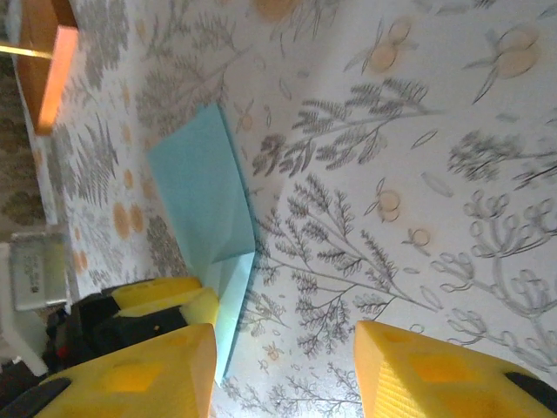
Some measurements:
Quick one: depth of the spot at pixel (127, 101) (inches)? Return JSON.
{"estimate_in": 12.2}
What's the z-distance of the spot at pixel (226, 275) from the camera (inches)? Return JSON.
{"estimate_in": 9.5}
What's the length of the vector from the spot at pixel (92, 99) to the spot at pixel (103, 143) (inches)? Return JSON.
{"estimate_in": 2.0}
The spot at pixel (244, 267) from the spot at pixel (432, 125), distance (inches)? Return JSON.
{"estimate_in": 5.6}
Estimate how far from the lens the spot at pixel (92, 99) is. (Unit: inches) Return JSON.
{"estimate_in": 14.5}
Checking: how far is the spot at pixel (473, 104) from my camera right now (inches)? Return JSON.
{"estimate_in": 4.7}
Estimate how far from the lens the spot at pixel (432, 125) is. (Unit: inches) Return JSON.
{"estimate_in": 5.2}
The spot at pixel (103, 143) is it farther from camera than the spot at pixel (244, 267)? Return JSON.
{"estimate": true}
